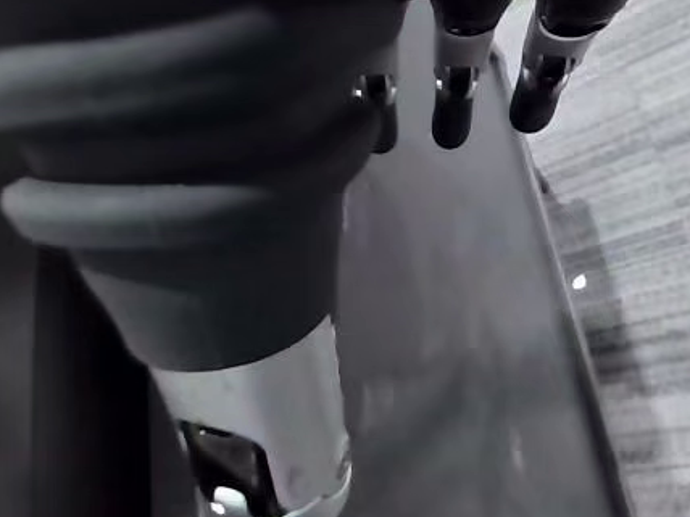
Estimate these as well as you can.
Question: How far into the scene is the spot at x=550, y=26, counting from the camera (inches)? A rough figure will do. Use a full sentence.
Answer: From where the picture was taken, the spot at x=550, y=26 is about 4 inches away.

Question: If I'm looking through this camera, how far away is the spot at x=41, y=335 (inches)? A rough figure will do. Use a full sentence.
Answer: From where the picture was taken, the spot at x=41, y=335 is about 4 inches away.

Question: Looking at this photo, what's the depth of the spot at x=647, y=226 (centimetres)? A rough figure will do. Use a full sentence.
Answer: In camera coordinates, the spot at x=647, y=226 has a depth of 58 centimetres.

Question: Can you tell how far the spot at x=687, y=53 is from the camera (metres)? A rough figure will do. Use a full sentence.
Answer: The range from the camera to the spot at x=687, y=53 is 0.58 metres.

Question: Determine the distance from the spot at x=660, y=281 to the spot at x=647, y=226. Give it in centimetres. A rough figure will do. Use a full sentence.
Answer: The spot at x=660, y=281 and the spot at x=647, y=226 are 7 centimetres apart.

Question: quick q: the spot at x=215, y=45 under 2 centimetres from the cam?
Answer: no

